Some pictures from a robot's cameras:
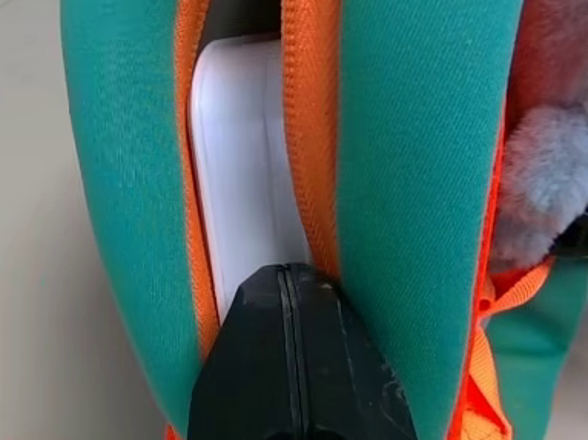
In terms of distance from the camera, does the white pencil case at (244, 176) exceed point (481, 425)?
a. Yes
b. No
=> b
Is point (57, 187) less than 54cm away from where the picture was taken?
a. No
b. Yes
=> b
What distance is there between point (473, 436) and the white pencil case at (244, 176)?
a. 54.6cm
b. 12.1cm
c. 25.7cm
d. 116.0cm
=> b
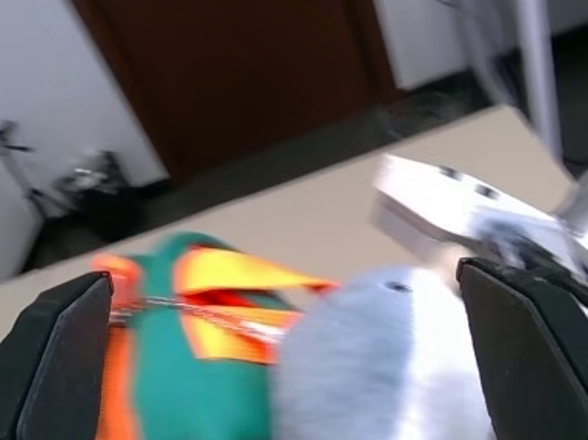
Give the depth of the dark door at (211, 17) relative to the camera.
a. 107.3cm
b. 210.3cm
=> b
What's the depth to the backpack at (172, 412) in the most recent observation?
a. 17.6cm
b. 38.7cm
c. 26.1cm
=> a
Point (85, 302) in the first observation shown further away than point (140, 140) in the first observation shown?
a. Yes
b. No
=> a
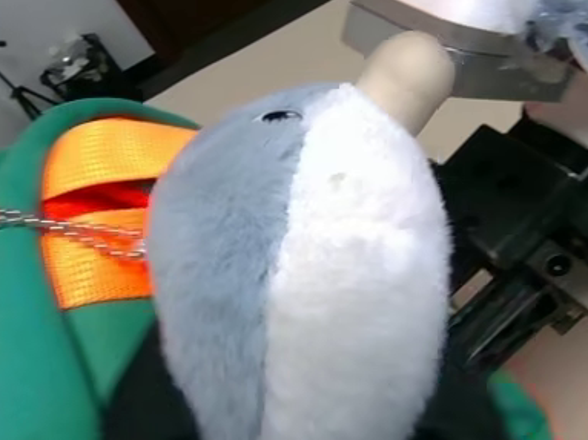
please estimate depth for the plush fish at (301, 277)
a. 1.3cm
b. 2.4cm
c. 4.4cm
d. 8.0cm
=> d
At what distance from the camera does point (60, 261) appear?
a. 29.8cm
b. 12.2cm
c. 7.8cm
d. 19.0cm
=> b
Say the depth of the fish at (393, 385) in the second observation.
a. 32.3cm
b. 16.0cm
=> b
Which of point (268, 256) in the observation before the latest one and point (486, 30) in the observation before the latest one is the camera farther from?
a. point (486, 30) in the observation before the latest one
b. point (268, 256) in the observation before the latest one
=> a
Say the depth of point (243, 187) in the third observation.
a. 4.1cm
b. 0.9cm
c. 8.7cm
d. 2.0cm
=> c
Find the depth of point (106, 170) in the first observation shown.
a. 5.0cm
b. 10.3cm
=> b
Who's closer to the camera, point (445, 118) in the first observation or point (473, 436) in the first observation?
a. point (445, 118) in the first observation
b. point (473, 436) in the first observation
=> a
